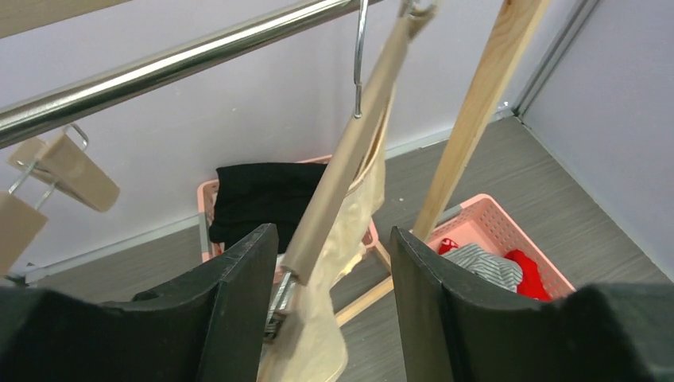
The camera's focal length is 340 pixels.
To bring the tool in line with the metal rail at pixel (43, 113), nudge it left.
